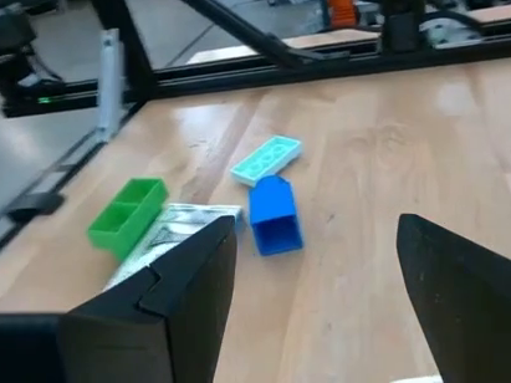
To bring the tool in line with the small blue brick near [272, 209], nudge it left.
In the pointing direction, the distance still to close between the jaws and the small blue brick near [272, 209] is 15 cm.
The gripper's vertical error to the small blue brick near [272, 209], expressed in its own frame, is 7 cm down.
